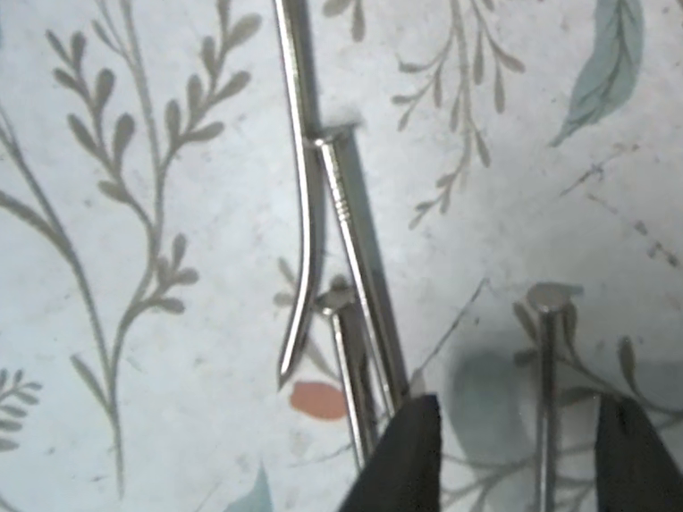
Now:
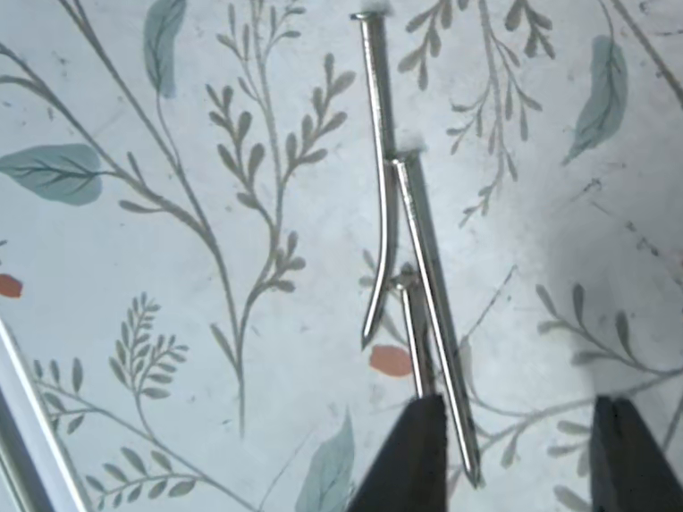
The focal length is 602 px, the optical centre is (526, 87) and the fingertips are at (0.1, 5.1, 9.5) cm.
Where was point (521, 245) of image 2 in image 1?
[494, 252]
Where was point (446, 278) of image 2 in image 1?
[392, 295]
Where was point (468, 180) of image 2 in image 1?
[423, 166]
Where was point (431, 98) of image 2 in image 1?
[370, 53]
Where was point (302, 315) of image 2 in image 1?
[196, 344]
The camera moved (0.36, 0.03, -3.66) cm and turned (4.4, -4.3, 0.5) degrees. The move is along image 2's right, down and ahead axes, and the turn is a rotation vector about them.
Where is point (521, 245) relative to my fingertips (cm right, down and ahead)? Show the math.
Match in image 1: (494, 252)
Lens distortion: small
With the camera's turn undone = (494, 252) rotated by (-4.4, 4.3, -0.5) degrees = (541, 303)
Parallax in y = 303 − 245 = 58 px
Pixels from centre = 303 − 87 = 216 px
Depth = (focal length × move down − pixels from centre × move ahead) ÷ parallax = (602 × 0.03 − 216 × (-3.66)) ÷ 58 = (18.06 − (-790.56)) ÷ 58 = 808.62 ÷ 58 = 13.9 cm
Right of the camera ≈ -0.1 cm
Down from the camera ≈ 3.4 cm
From the fingertips = (right, down, depth) − fingertips = (-0.1, 3.4, 13.9) − (0.1, 5.1, 9.5) = (-0.2, -1.7, 4.4) cm
Is that point where the fingertips would close? no
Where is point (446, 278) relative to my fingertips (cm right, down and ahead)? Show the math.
Match in image 1: (392, 295)
Lens distortion: small
With the camera's turn undone = (392, 295) rotated by (-4.4, 4.3, -0.5) degrees = (437, 346)
Parallax in y = 346 − 278 = 68 px
Pixels from centre = 346 − 87 = 259 px
Depth = (focal length × move down − pixels from centre × move ahead) ÷ parallax = (602 × 0.03 − 259 × (-3.66)) ÷ 68 = (18.06 − (-947.94)) ÷ 68 = 966 ÷ 68 = 14.2 cm
Right of the camera ≈ -1.9 cm
Down from the camera ≈ 4.2 cm
From the fingertips = (right, down, depth) − fingertips = (-1.9, 4.2, 14.2) − (0.1, 5.1, 9.5) = (-2.0, -0.9, 4.7) cm
Is that point where the fingertips would close? no
